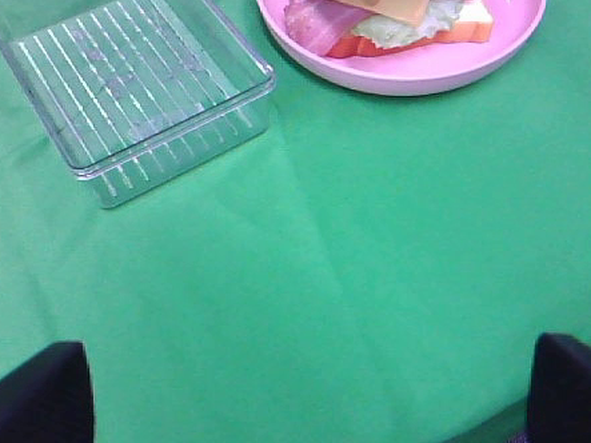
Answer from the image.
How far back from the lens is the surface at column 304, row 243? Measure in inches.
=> 15.7
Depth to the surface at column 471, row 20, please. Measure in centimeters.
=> 46.1
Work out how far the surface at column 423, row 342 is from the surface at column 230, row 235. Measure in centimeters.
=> 13.0
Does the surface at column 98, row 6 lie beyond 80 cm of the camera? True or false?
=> false
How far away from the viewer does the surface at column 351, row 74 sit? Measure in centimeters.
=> 43.1
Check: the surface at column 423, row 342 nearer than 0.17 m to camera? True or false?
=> false
